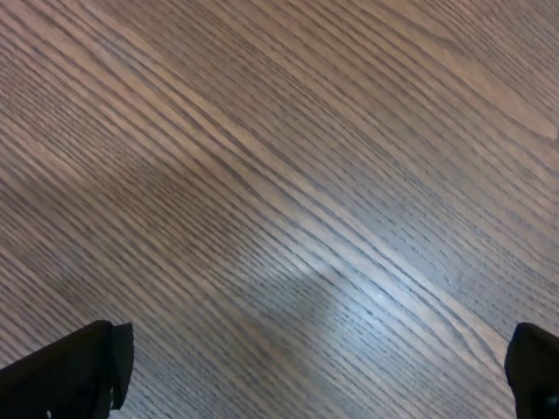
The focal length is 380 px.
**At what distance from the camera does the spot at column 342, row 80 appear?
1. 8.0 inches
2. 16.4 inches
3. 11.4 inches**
1

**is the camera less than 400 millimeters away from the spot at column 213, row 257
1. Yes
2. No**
1

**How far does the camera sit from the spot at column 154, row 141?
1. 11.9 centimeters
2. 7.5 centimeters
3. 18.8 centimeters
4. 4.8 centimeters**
3

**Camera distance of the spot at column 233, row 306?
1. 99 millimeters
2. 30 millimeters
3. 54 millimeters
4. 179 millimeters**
4

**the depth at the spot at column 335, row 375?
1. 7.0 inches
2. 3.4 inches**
1

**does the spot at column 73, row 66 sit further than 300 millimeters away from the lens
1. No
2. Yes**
1

